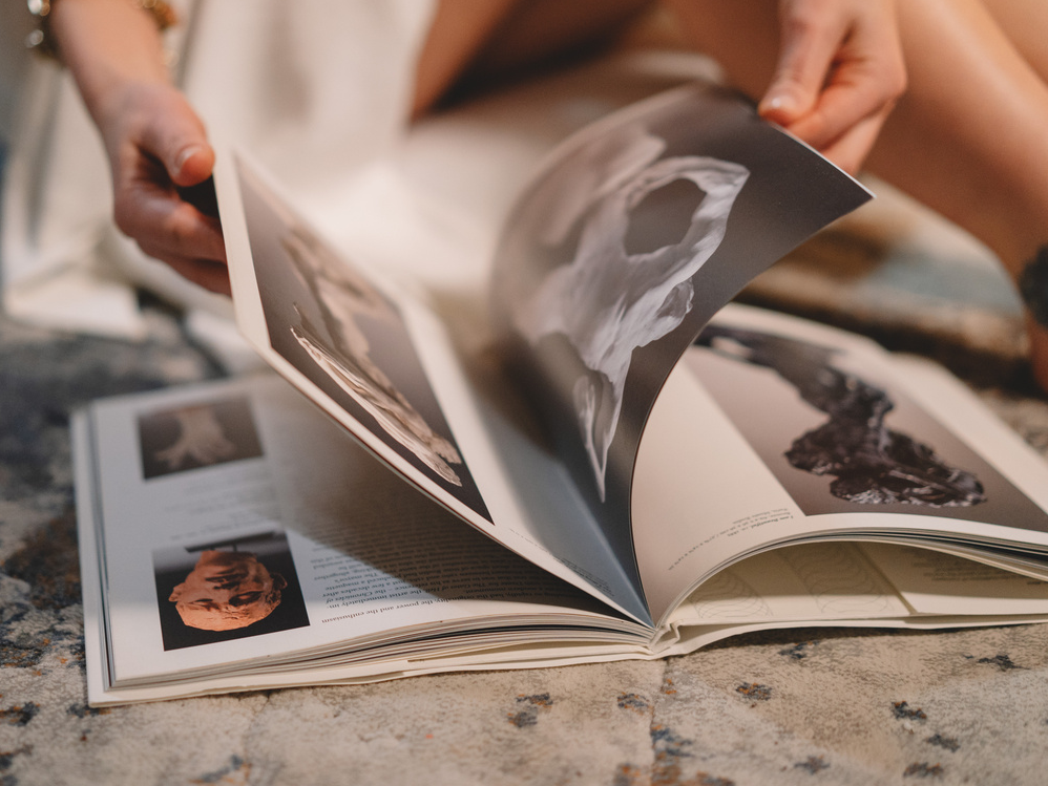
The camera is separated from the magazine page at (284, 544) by 14.2 in.
